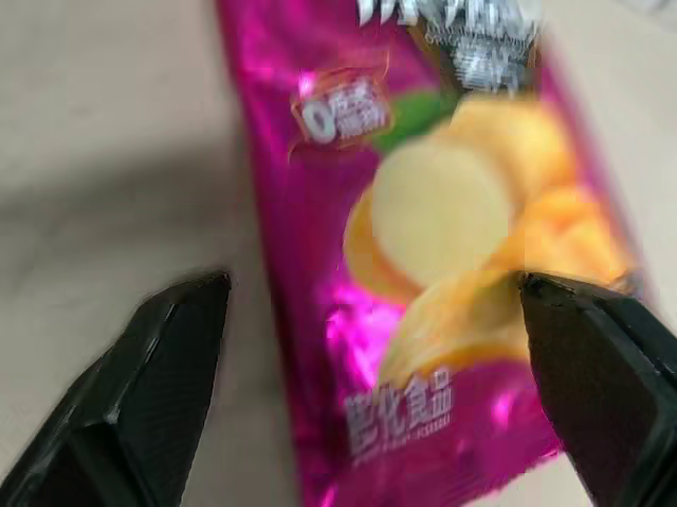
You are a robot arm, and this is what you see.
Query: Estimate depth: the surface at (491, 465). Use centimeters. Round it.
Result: 10
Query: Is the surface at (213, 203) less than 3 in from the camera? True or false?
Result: False.
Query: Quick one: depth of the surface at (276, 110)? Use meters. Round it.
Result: 0.10
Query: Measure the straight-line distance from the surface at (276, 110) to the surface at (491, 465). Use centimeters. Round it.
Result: 10
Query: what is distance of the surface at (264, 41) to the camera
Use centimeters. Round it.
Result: 10
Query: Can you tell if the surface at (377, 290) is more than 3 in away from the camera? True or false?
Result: True.
